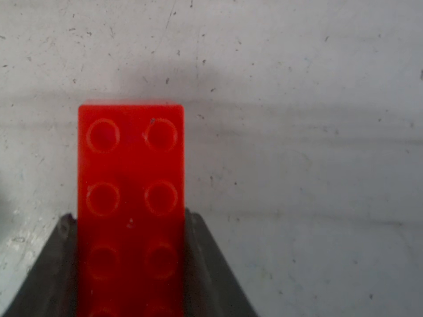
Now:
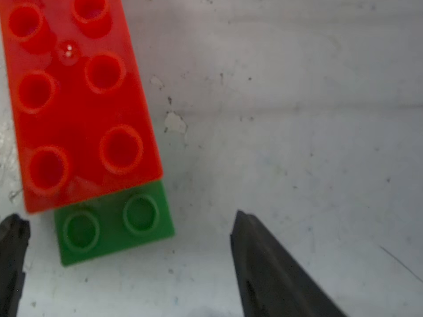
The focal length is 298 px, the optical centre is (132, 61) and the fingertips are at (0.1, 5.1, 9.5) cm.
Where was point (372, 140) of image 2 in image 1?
[350, 253]
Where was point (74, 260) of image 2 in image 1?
out of view
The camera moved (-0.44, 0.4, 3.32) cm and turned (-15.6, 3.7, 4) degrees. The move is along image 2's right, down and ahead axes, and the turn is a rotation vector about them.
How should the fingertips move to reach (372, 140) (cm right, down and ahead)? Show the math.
Same point in image 1: (350, 253)
Lens distortion: small
Corrected for the turn = (350, 253) rotated by (15.6, -3.7, -4) degrees = (308, 136)
Disparity in x = 308 - 372 = -64 px
Pixels from centre = 308 - 132 = 176 px
Depth = (focal length * move right - pixels from centre * move ahead) / disparity = (298 * (-0.44) - 176 * 3.32) / (-64) = (-131.12 - 584.32) / (-64) = -715.44 / (-64) = 11.2 cm
Right of the camera: about 9.1 cm
Down from the camera: about 2.8 cm
Offset = (right, down, depth) - fingertips = (9.1, 2.8, 11.2) - (0.1, 5.1, 9.5) = (9.0, -2.3, 1.7) cm
Would the fingertips close on that exact spot? no
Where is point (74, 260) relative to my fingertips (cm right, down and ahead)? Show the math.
Same point in image 1: out of view, so can't triangulate
Depth by eye: about 7.9 cm
Right of the camera: about -1.5 cm
Down from the camera: about 4.9 cm
Offset = (right, down, depth) - fingertips = (-1.5, 4.9, 7.9) - (0.1, 5.1, 9.5) = (-1.6, -0.2, -1.6) cm
Would the fingertips close on that exact spot? yes
